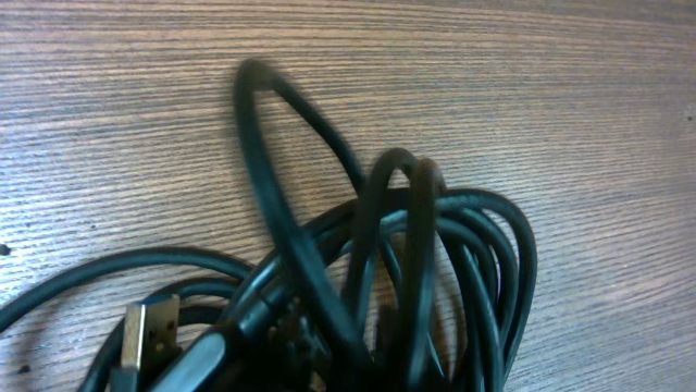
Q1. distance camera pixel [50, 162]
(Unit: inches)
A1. Maybe 4.2 in.

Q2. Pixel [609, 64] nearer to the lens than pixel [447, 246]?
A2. No

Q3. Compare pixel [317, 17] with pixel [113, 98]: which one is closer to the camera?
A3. The closer one is pixel [113, 98].

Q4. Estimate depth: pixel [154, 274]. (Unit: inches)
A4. 4.4 in.

